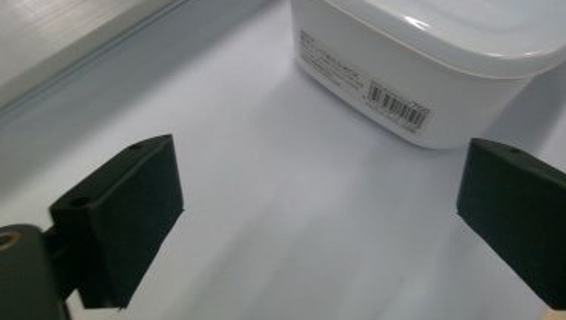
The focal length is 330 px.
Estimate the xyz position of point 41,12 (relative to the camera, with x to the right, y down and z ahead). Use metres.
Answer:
(-0.134, -0.082, 0.189)

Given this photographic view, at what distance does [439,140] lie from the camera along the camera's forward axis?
0.456ft

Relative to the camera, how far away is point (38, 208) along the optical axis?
5.74 inches

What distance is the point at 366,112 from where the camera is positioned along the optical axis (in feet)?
0.505

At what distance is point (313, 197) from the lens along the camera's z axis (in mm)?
142

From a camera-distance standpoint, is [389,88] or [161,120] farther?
[161,120]

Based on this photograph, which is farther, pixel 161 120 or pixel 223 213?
pixel 161 120

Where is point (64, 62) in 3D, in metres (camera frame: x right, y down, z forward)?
(-0.114, -0.051, 0.176)

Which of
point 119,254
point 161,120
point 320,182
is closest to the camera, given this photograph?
point 119,254

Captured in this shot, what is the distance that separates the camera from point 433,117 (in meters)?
0.129

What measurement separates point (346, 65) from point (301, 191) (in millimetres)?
58

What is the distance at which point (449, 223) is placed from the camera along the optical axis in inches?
5.24

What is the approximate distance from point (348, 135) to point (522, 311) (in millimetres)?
97

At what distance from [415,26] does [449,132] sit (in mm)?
53

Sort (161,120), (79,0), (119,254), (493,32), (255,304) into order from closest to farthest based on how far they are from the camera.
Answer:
(119,254) < (493,32) < (255,304) < (161,120) < (79,0)

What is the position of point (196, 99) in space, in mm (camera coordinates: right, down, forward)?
(-44, -31, 172)

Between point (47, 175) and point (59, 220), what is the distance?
0.360 feet

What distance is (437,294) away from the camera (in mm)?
120

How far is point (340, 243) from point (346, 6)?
8.9 centimetres

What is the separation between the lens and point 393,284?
0.402ft

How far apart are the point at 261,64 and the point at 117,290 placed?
0.140 m

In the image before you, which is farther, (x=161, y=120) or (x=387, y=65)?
(x=161, y=120)

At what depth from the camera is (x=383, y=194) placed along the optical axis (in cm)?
14.1
